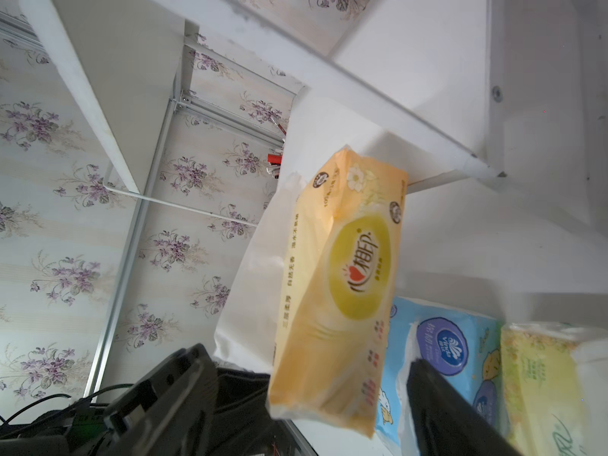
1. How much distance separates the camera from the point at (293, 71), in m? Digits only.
0.082
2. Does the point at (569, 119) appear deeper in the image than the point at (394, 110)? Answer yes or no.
yes
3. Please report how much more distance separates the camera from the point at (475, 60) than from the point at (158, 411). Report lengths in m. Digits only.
0.055
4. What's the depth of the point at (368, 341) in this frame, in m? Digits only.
0.110
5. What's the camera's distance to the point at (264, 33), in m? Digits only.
0.072
